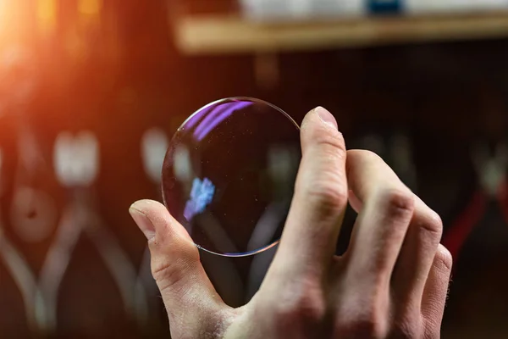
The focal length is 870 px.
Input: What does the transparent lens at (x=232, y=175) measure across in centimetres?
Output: 6.8 cm
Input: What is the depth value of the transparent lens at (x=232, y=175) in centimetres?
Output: 37.0 cm
